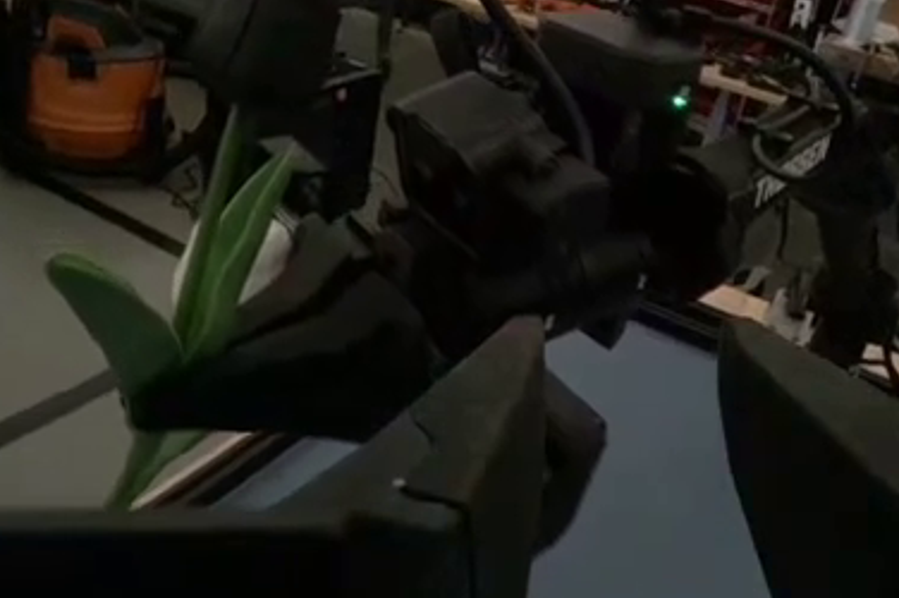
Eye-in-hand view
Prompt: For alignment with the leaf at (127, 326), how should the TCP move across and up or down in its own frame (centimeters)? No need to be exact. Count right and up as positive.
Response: (-13, -4)

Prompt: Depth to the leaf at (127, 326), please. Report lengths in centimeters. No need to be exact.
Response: 20

